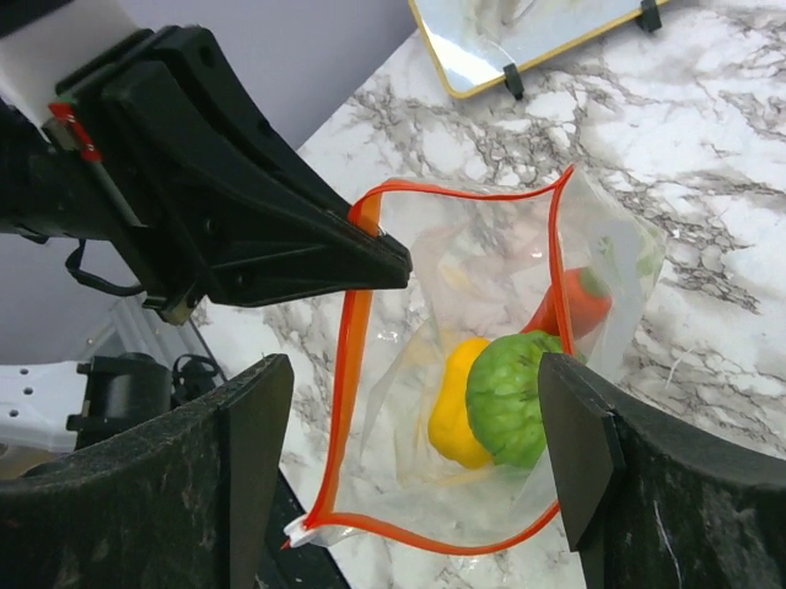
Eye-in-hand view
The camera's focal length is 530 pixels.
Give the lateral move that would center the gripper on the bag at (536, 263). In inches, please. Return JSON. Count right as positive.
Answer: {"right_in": 3.8}
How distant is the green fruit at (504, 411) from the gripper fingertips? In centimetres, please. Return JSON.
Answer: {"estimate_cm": 13.9}
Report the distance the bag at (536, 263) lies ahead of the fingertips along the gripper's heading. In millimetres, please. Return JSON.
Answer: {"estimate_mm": 253}
